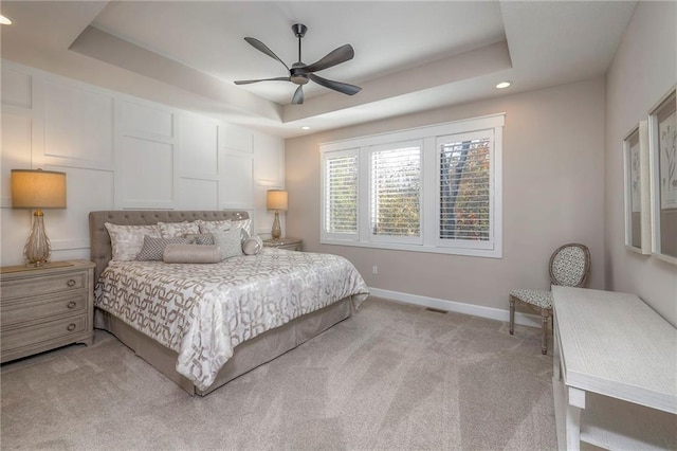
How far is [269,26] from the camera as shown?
2.65 m

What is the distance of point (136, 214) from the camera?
138 inches

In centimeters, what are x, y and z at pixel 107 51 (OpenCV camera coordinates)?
(-212, -159, 274)

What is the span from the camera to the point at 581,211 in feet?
10.0

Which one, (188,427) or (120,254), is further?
(120,254)

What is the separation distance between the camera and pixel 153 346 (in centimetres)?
237

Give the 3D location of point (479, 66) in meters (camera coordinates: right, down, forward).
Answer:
(1.38, -1.55, 2.92)

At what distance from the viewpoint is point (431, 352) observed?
2686 millimetres

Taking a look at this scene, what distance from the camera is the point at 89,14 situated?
213 centimetres

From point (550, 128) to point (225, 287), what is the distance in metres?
3.56

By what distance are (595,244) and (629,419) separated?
88.6 inches

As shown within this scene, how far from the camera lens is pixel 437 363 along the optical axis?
2.47 metres

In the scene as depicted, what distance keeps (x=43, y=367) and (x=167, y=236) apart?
1481mm

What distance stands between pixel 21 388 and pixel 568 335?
344cm

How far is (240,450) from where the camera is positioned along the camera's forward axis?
1.57m

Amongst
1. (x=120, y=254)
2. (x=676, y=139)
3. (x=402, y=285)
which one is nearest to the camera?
(x=676, y=139)

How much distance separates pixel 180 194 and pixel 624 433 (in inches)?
177

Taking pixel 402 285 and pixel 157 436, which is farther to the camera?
pixel 402 285

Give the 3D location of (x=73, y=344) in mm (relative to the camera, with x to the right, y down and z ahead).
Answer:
(-2463, 1106, 2775)

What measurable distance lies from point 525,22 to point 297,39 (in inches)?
74.7

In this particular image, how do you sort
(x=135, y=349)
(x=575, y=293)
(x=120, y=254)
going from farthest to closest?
(x=120, y=254) → (x=135, y=349) → (x=575, y=293)

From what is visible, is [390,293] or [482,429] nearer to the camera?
[482,429]

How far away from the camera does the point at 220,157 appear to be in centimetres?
443
